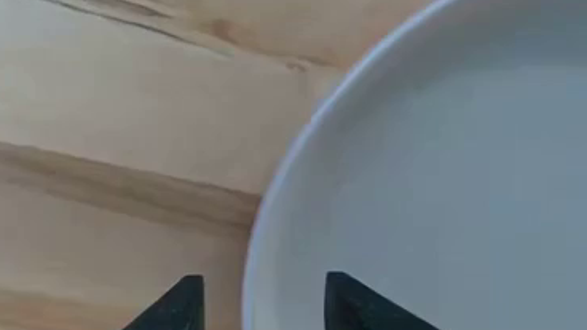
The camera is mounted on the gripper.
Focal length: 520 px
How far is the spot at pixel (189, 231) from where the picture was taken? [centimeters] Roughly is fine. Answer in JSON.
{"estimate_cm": 15}

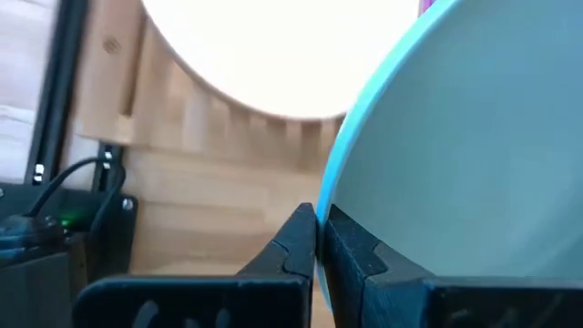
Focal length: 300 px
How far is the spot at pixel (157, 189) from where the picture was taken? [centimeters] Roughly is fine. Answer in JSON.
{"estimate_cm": 34}

